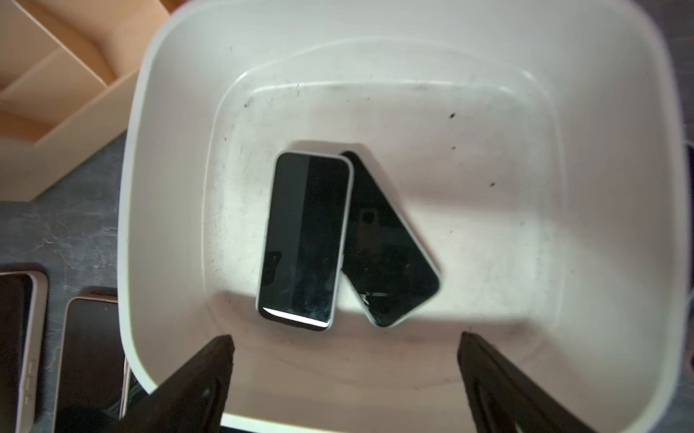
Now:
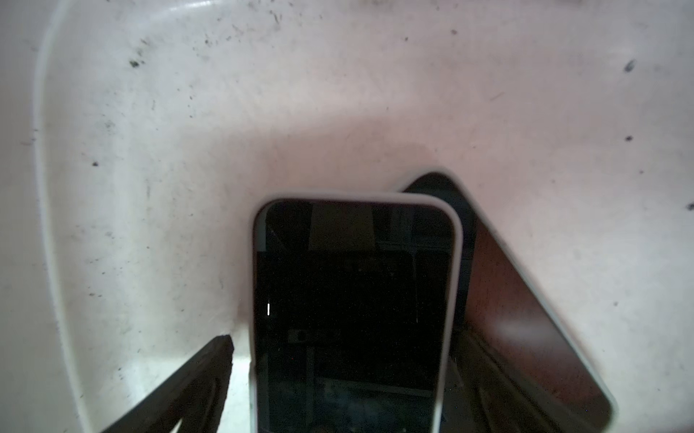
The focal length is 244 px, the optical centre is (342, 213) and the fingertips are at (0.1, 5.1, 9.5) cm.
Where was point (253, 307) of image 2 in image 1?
[272, 199]
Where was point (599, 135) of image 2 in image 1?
[437, 144]
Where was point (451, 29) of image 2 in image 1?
[367, 97]
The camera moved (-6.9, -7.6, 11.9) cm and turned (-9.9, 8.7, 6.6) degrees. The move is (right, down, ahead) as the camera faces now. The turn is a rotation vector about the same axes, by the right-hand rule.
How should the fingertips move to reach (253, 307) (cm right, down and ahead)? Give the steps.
Match in image 1: (272, 199)
Lens distortion: small
With the camera's turn undone = (272, 199) rotated by (9.9, -8.7, -6.6) degrees = (224, 165)
Disparity in y = 165 − 307 = -142 px
Pixels from centre = 165 − 213 = -48 px
Depth = (focal length × move down − pixels from centre × move ahead) / disparity = (244 × (-7.6) − (-48) × 11.9) / (-142) = (-1854.4 − (-571.2)) / (-142) = -1283.2 / (-142) = 9.0 cm
Right of the camera ≈ -3.3 cm
Down from the camera ≈ 3.2 cm
From the fingertips = (right, down, depth) − fingertips = (-3.3, 3.2, 9.0) − (0.1, 5.1, 9.5) = (-3.4, -1.9, -0.5) cm
Between the fingers? no
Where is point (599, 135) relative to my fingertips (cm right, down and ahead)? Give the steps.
Match in image 1: (437, 144)
Lens distortion: small
With the camera's turn undone = (437, 144) rotated by (9.9, -8.7, -6.6) degrees = (390, 91)
Disparity in x = 390 − 599 = -209 px
Pixels from centre = 390 − 342 = 48 px
Depth = (focal length × move right − pixels from centre × move ahead) / disparity = (244 × (-6.9) − 48 × 11.9) / (-209) = (-1683.6 − 571.2) / (-209) = -2254.8 / (-209) = 10.8 cm
Right of the camera ≈ 11.5 cm
Down from the camera ≈ -3.2 cm
From the fingertips = (right, down, depth) − fingertips = (11.5, -3.2, 10.8) − (0.1, 5.1, 9.5) = (11.4, -8.3, 1.3) cm
Between the fingers? no
